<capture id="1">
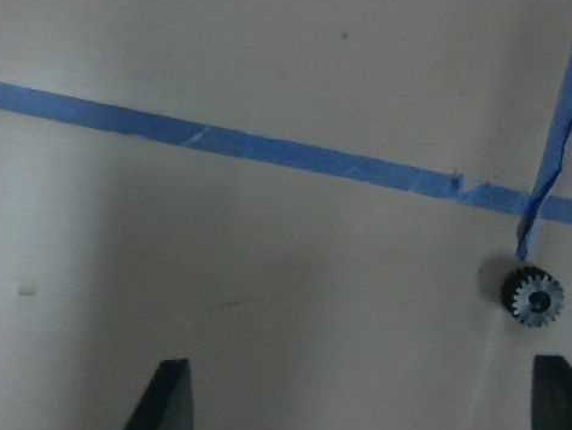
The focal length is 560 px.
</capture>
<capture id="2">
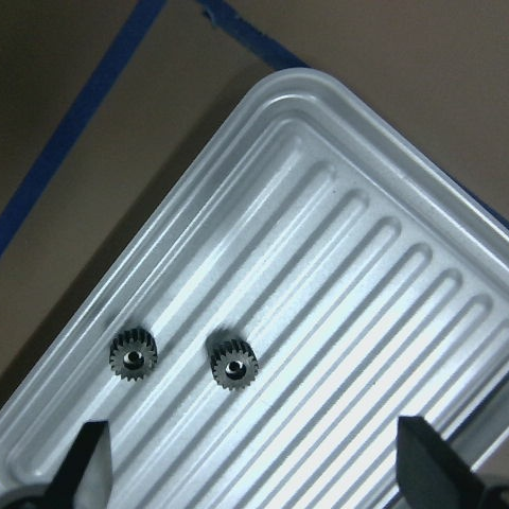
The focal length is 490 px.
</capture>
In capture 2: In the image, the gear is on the left.
